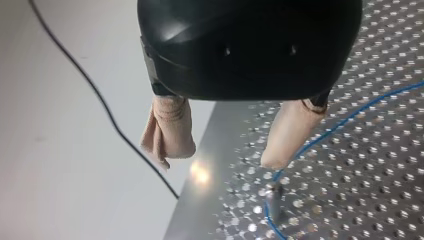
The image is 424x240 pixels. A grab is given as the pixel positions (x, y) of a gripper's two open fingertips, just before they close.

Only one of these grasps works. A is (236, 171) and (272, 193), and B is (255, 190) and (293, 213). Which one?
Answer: B

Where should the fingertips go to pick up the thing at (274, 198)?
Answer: [[253, 191], [297, 211]]

